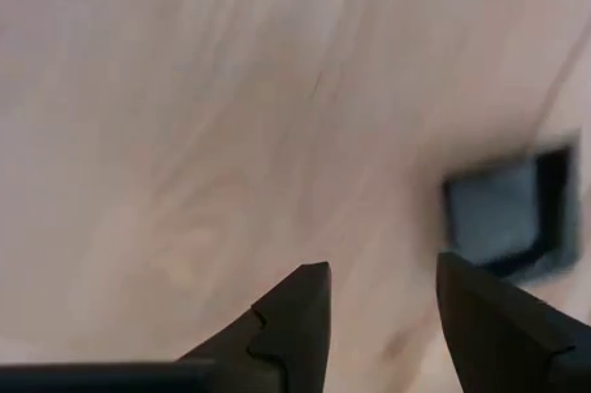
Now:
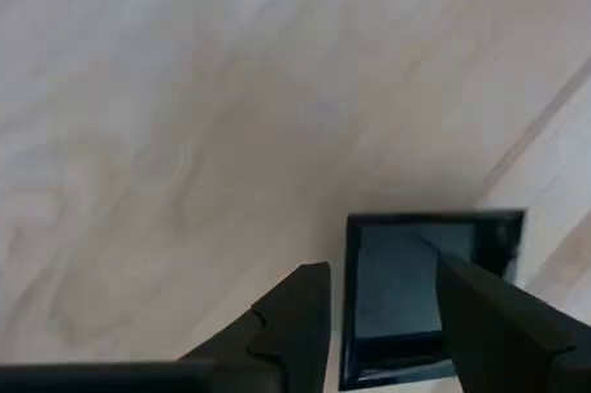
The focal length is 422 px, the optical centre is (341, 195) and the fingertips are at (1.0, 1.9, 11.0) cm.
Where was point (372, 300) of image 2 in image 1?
[469, 237]
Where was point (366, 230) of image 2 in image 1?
[454, 188]
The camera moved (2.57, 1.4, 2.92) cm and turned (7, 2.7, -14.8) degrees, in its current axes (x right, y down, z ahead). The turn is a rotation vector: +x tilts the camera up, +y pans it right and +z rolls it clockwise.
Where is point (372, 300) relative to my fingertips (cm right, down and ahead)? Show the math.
In image 1: (469, 237)
Lens distortion: small
Corrected for the turn = (469, 237) rotated by (-7, -2.7, 14.8) degrees = (429, 318)
Disparity in x = 429 − 372 = 57 px
Pixels from centre = 429 − 341 = 88 px
Depth = (focal length × move right − pixels from centre × move ahead) / disparity = (422 × 2.57 − 88 × 2.92) / 57 = (1084.54 − 256.96) / 57 = 827.58 / 57 = 14.5 cm
Right of the camera = (x − centre x) × depth / focal length = (372 − 341) × 14.5 / 422 = 1.1 cm
Down from the camera = (y − centre y) × depth / focal length = (300 − 195) × 14.5 / 422 = 3.6 cm
From the fingertips = (right, down, depth) − fingertips = (1.1, 3.6, 14.5) − (1.0, 1.9, 11.0) = (0.1, 1.7, 3.5) cm
Between the fingers? no
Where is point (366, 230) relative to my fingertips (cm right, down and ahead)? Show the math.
In image 1: (454, 188)
Lens distortion: small
Corrected for the turn = (454, 188) rotated by (-7, -2.7, 14.8) degrees = (426, 266)
Disparity in x = 426 − 366 = 60 px
Pixels from centre = 426 − 341 = 85 px
Depth = (focal length × move right − pixels from centre × move ahead) / disparity = (422 × 2.57 − 85 × 2.92) / 60 = (1084.54 − 248.2) / 60 = 836.34 / 60 = 13.9 cm
Right of the camera = (x − centre x) × depth / focal length = (366 − 341) × 13.9 / 422 = 0.8 cm
Down from the camera = (y − centre y) × depth / focal length = (230 − 195) × 13.9 / 422 = 1.2 cm
From the fingertips = (right, down, depth) − fingertips = (0.8, 1.2, 13.9) − (1.0, 1.9, 11.0) = (-0.2, -0.7, 2.9) cm
Between the fingers? no
